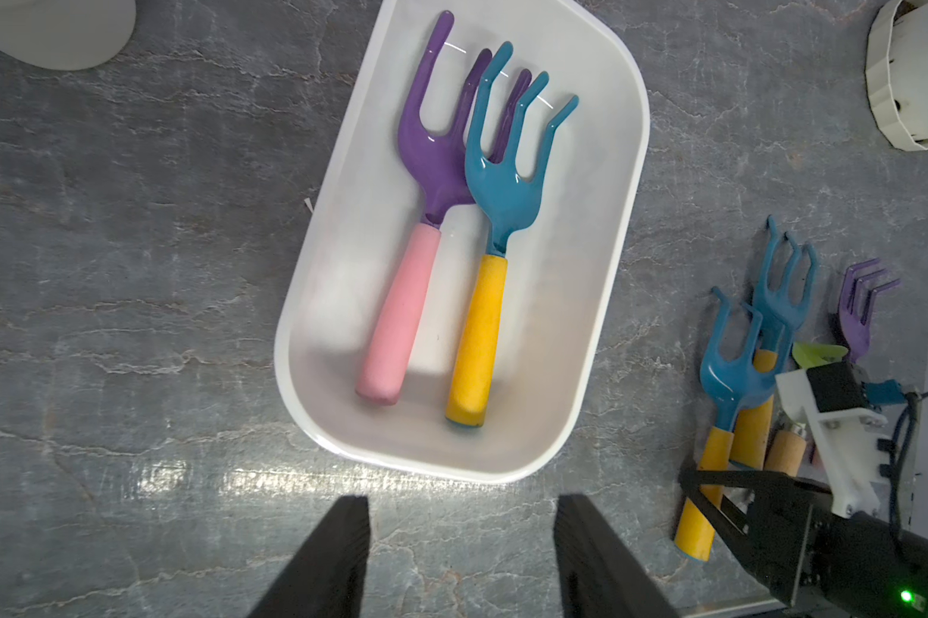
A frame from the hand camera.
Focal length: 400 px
To get the pink-handled rake seen at (405, 308) over to the storage box seen at (559, 283), would it have to go right or left in the image? Answer in JSON.
Answer: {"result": "right"}
Quick check: is the teal rake seen at (497, 185) to the right of the end effector? Answer in JSON.
Answer: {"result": true}
Down or up in the picture: which way must the pink-handled rake seen at (405, 308) go to end up at the teal rake seen at (497, 185)? Answer in JSON.
Answer: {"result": "up"}
Compared to the storage box seen at (559, 283), is the teal rake seen at (497, 185) down or up on screen? Answer in JSON.
Answer: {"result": "up"}
